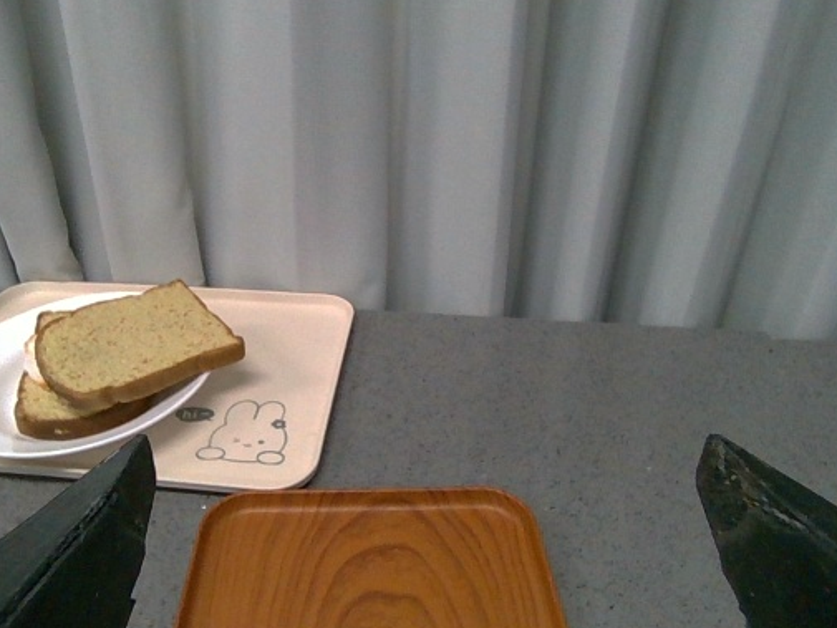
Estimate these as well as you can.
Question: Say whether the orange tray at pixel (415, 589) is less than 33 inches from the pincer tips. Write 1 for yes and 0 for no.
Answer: 1

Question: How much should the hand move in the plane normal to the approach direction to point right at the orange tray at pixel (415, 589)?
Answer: right by 1.0 inches; down by 11.2 inches

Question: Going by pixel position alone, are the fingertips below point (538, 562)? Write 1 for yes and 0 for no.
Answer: 0

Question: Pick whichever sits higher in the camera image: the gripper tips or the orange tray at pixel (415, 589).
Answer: the gripper tips

